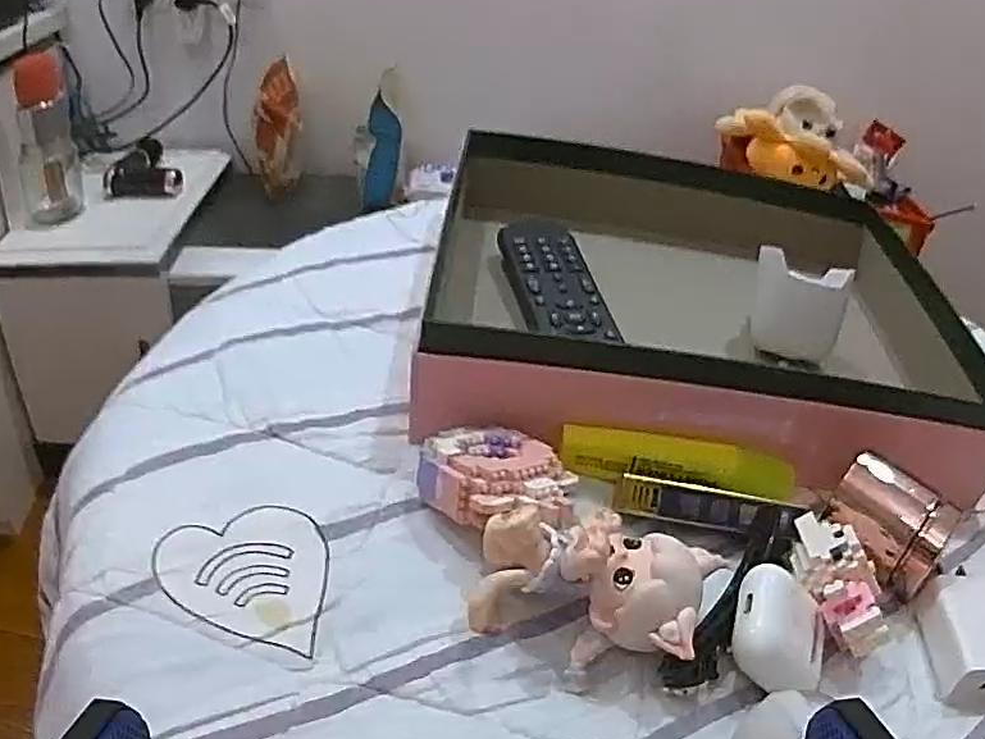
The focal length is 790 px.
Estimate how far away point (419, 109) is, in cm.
121.6
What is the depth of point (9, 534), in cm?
116.4
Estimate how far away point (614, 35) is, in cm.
112.2
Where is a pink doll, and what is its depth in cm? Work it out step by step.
Position in the image: (642, 598)
Edges: (590, 592), (694, 625)
Span in the image = √((694 - 590)² + (625 - 592)²) = 109 px
True span ≈ 3.6 cm
Depth = focal length · true span / span in the image = 790 · 3.6 / 109 = 26.1 cm
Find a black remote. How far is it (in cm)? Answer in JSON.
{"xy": [556, 292], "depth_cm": 40.3}
